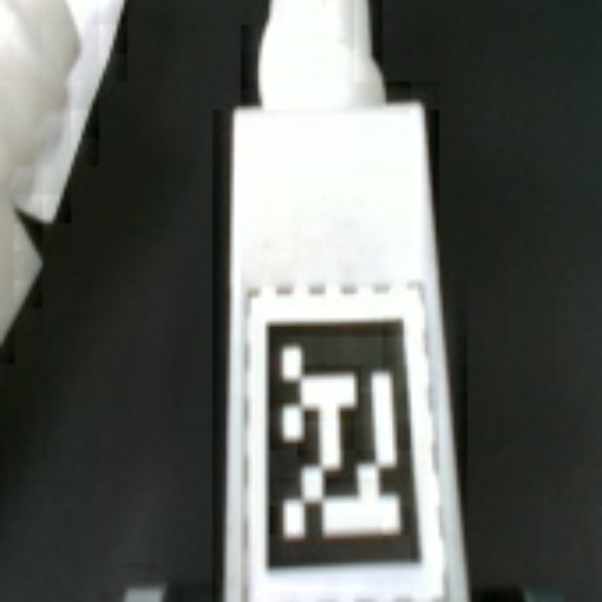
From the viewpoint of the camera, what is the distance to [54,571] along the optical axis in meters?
0.10

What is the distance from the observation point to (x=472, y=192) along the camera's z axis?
4.71 inches

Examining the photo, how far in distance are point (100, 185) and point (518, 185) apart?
91mm

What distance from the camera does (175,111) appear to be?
0.13 m

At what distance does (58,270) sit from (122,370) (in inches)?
0.83

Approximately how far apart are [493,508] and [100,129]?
97 mm

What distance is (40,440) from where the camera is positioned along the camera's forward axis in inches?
4.33

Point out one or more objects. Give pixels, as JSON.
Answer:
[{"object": "leg", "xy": [334, 331]}]

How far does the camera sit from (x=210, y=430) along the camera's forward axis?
108 mm

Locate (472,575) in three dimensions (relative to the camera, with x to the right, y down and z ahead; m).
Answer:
(0.030, 0.027, 0.098)

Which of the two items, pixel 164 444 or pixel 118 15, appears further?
pixel 118 15

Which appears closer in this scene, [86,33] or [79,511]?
[79,511]

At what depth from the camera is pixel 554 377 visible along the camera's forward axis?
0.11 meters

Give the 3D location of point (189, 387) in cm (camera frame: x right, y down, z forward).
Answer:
(-2.2, 1.0, 11.1)

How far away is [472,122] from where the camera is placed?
125 mm

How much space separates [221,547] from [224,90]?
0.06 m

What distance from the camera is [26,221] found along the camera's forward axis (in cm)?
12.4
